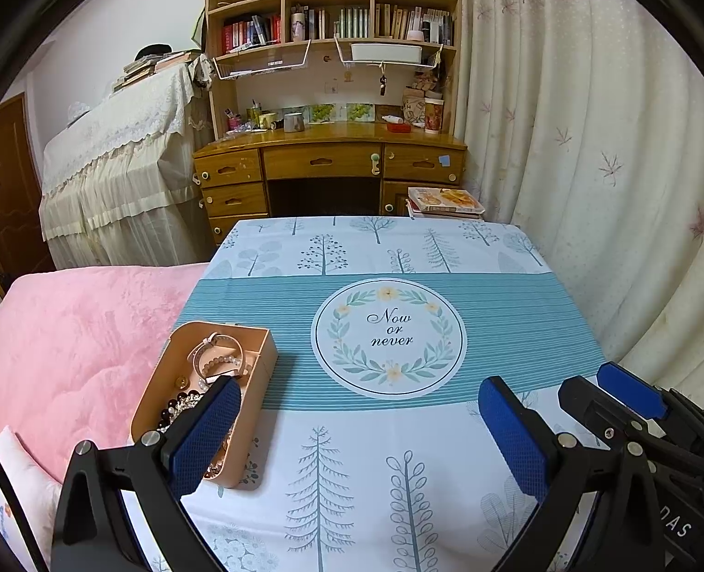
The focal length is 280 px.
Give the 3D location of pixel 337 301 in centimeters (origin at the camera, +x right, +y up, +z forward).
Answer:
(-2.1, -2.3, 40.8)

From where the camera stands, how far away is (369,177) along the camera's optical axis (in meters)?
1.160

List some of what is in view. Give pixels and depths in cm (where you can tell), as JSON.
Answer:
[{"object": "pink bed", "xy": [81, 327]}, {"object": "peach open box", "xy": [262, 355], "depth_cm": 28.4}, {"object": "wooden desk", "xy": [325, 156], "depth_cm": 106.0}, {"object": "tablecloth", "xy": [496, 317], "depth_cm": 37.5}]

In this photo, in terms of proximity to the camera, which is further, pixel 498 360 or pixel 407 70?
pixel 407 70

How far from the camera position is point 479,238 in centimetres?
54.0

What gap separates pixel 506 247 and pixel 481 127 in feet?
2.347

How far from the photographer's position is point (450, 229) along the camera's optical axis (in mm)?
566

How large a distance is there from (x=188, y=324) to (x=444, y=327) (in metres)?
0.334

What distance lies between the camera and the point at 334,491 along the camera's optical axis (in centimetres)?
21.3

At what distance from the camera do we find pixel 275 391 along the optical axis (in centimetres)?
29.8

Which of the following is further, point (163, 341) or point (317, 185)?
point (317, 185)

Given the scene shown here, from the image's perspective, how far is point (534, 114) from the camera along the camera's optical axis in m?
0.569

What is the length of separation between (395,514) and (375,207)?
1.230 m

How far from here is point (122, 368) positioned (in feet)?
1.447

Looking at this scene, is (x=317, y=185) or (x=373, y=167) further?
(x=317, y=185)

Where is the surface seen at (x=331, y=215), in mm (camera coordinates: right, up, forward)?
(-102, 345, 1346)

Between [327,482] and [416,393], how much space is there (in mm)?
137

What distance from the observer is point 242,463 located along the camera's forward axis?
0.223 m
